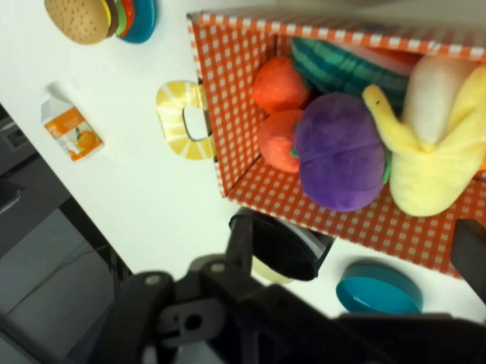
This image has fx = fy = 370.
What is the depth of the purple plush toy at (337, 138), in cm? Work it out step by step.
Physical size ≈ 8.6 cm
Edge pixels: (328, 93), (352, 211)
Apparent size = √((352 − 328)² + (211 − 93)²) = 120 px
Depth = focal length × physical size / apparent size = 370 × 8.6 / 120 = 26.5 cm
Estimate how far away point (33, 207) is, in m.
2.159
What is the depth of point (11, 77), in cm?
60.3
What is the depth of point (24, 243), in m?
2.415
